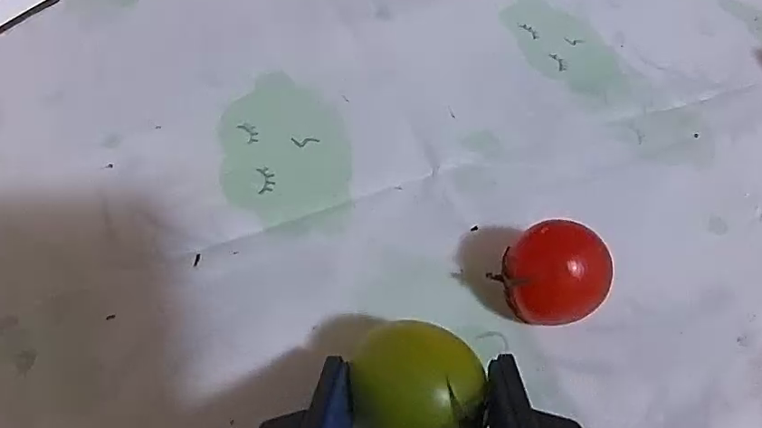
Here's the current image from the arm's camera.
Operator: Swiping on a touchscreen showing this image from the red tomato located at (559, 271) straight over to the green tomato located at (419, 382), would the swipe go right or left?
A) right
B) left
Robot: B
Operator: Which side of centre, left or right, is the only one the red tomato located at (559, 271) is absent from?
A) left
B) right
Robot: A
